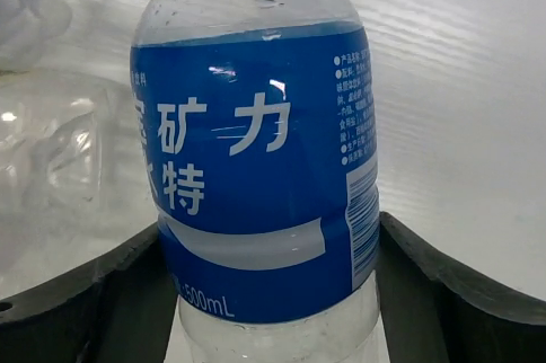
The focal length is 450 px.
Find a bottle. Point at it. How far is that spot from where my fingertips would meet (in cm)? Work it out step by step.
Where the fingertips would meet: pixel (278, 222), depth ≈ 14.9 cm
Bottle: pixel (251, 59), depth ≈ 9.1 cm
Forward = object depth - fingertip depth = 9.1 - 14.9 = -5.8 cm
Right of the fingertips ≈ -0.4 cm
Down from the fingertips ≈ -4.1 cm
Total distance = sqrt(forward^2 + right^2 + down^2) = sqrt((-5.8)^2 + (-0.4)^2 + (-4.1)^2) = 7.1 cm
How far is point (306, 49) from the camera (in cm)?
9.4
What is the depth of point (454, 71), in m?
0.212
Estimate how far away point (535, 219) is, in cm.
23.9
